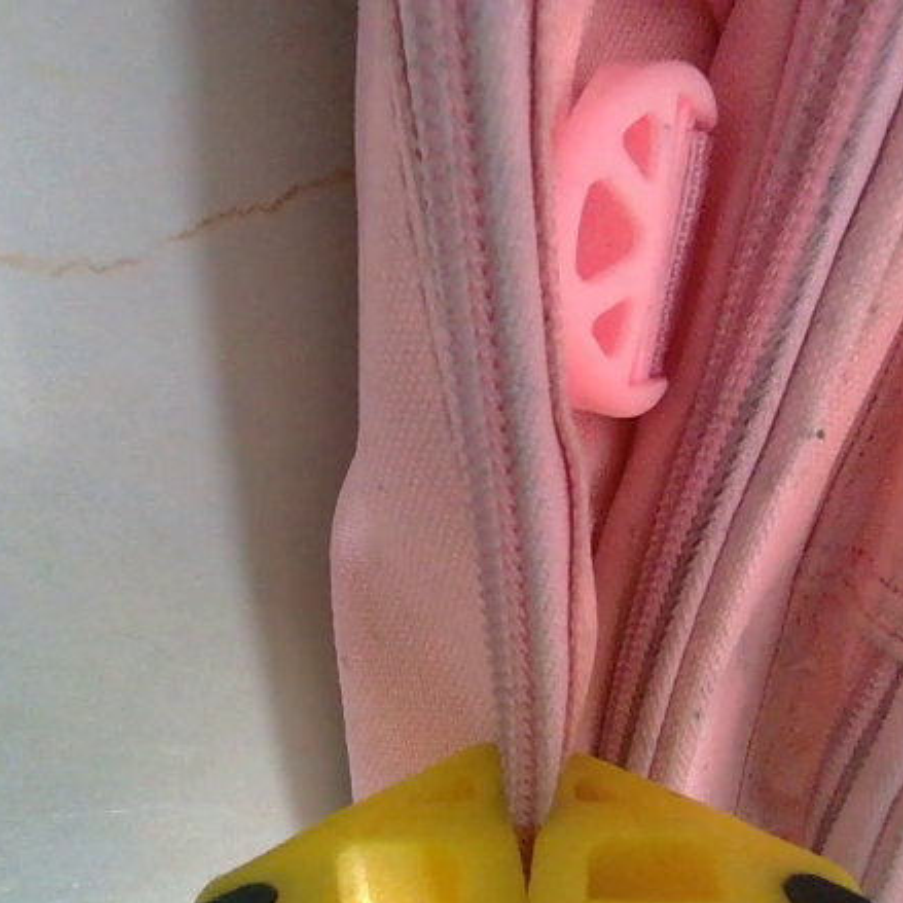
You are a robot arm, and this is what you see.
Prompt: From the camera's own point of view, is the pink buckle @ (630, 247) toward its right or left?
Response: Right.

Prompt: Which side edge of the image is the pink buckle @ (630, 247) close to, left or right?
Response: Right.

